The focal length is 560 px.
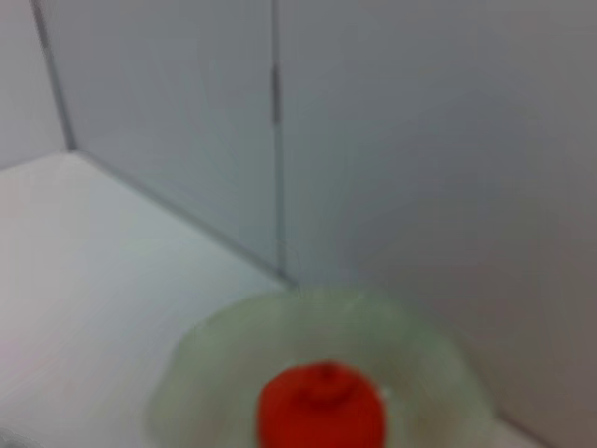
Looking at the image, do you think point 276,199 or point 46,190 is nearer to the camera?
point 276,199

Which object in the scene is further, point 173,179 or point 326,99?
point 173,179

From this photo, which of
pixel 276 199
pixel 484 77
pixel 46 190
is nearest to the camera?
pixel 484 77

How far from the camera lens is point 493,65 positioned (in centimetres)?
30.5

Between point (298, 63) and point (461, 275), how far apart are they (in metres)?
0.19

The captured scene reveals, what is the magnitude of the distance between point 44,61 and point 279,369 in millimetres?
512

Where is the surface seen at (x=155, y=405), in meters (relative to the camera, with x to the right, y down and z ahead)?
(-0.093, 0.112, 0.355)

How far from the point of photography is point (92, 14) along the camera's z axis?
1.920 feet

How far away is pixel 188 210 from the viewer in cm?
62.4

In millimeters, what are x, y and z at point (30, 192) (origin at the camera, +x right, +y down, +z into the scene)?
(-326, -39, 678)

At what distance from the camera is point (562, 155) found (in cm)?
30.0

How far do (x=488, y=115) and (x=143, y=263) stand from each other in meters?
0.38

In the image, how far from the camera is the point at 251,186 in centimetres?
51.7

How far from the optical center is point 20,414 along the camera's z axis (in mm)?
416

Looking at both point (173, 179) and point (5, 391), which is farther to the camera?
point (173, 179)

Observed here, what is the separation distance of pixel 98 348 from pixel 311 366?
0.20 metres

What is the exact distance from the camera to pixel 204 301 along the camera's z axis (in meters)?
0.52

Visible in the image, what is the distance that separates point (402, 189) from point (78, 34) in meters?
0.43

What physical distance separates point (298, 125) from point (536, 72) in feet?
0.62

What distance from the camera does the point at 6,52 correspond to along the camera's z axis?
670 millimetres

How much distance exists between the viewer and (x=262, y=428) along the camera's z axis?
370mm

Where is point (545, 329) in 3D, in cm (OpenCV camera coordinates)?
(15.0, 6.5, 35.5)

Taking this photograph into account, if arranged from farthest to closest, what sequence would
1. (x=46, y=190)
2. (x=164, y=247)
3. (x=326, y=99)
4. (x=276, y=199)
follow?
1. (x=46, y=190)
2. (x=164, y=247)
3. (x=276, y=199)
4. (x=326, y=99)
